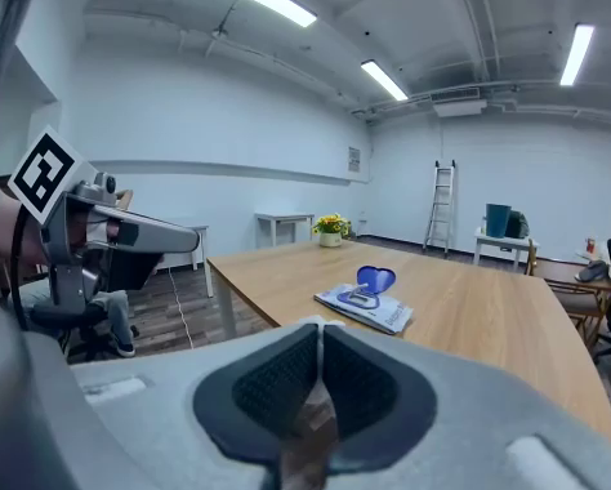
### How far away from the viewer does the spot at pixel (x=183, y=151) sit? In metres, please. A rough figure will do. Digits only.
2.11

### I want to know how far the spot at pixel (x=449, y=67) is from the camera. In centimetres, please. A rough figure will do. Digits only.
199

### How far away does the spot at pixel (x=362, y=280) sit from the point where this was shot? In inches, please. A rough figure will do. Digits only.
20

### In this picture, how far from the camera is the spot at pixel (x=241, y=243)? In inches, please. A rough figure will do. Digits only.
117

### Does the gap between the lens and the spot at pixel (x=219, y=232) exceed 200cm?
yes

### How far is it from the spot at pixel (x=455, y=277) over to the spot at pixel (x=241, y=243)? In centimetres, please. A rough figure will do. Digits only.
284

